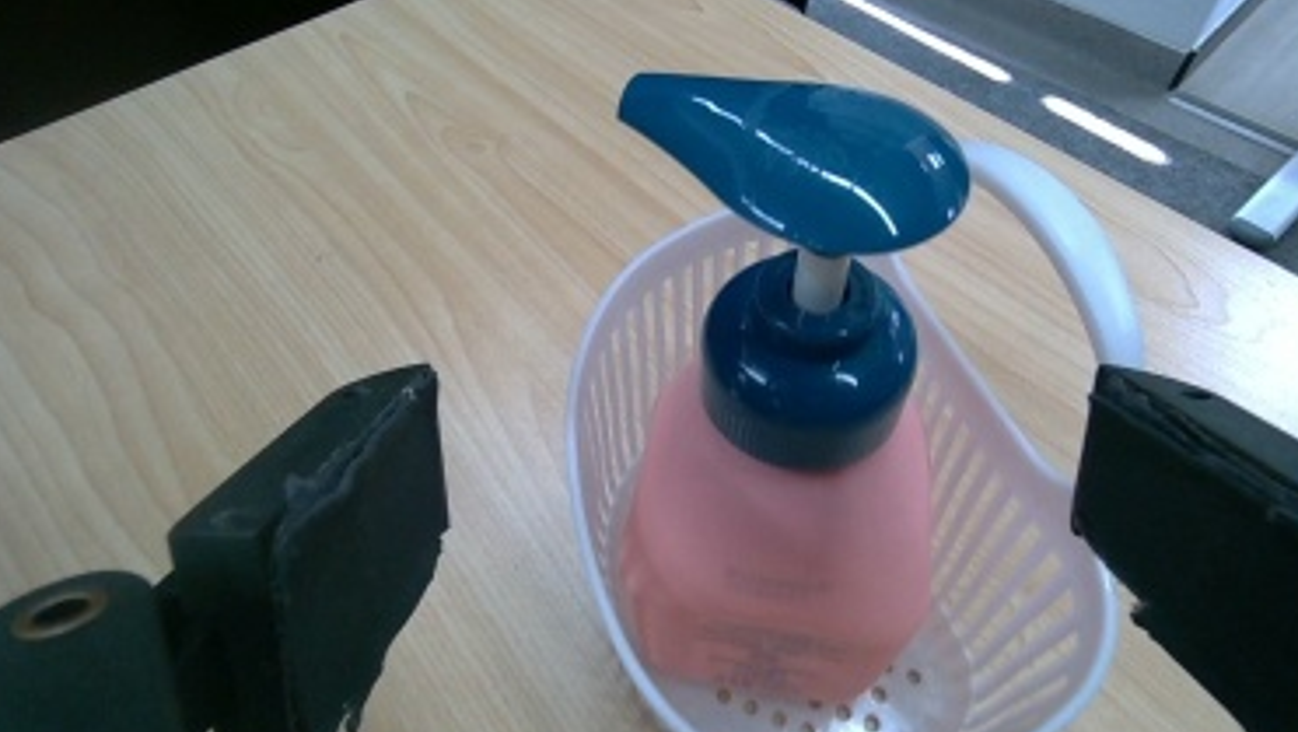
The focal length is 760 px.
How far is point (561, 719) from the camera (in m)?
0.215
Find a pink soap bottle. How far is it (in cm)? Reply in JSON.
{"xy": [778, 523], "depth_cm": 14.0}
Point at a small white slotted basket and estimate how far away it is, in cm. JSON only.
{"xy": [995, 677], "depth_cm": 19.3}
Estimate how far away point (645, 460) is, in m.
0.165
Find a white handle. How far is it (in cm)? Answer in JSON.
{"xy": [1065, 229], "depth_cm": 13.0}
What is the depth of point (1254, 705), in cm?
6.8
